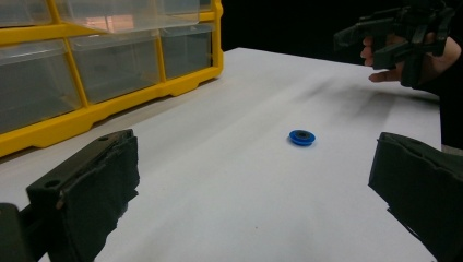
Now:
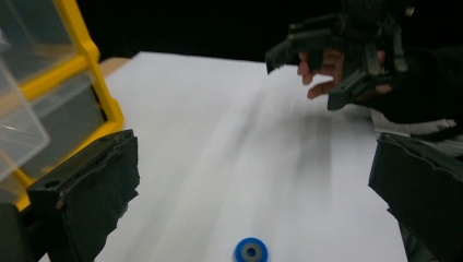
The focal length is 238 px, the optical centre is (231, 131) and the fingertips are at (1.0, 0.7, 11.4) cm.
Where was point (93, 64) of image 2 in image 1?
[217, 19]
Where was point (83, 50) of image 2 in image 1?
[215, 8]
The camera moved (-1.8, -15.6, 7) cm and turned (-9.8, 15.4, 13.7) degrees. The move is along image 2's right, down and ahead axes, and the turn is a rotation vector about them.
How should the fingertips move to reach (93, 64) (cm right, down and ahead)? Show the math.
Same point in image 1: (217, 19)
Lens distortion: small
Without the rotation = (217, 19) rotated by (9.8, -15.4, -13.7) degrees = (108, -30)
Shift in y = -30 - 64 = -94 px
Pixels from centre = -30 - 131 = -161 px
Depth = (focal length × move down - pixels from centre × move ahead) / shift = (238 × (-15.6) - (-161) × 7) / (-94) = (-3712.8 - (-1127)) / (-94) = -2585.8 / (-94) = 27.5 cm
Right of the camera ≈ -16.2 cm
Down from the camera ≈ -7.7 cm
From the fingertips = (right, down, depth) - fingertips = (-16.2, -7.7, 27.5) - (1.0, 0.7, 11.4) = (-17.2, -8.4, 16.1) cm
Is that point where the fingertips would close? no
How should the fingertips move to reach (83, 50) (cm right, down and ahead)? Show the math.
Same point in image 1: (215, 8)
Lens distortion: small
Without the rotation = (215, 8) rotated by (9.8, -15.4, -13.7) degrees = (101, -44)
Shift in y = -44 - 50 = -94 px
Pixels from centre = -44 - 131 = -175 px
Depth = (focal length × move down - pixels from centre × move ahead) / shift = (238 × (-15.6) - (-175) × 7) / (-94) = (-3712.8 - (-1225)) / (-94) = -2487.8 / (-94) = 26.5 cm
Right of the camera ≈ -16.7 cm
Down from the camera ≈ -9.1 cm
From the fingertips = (right, down, depth) - fingertips = (-16.7, -9.1, 26.5) - (1.0, 0.7, 11.4) = (-17.7, -9.8, 15.1) cm
Is that point where the fingertips would close? no
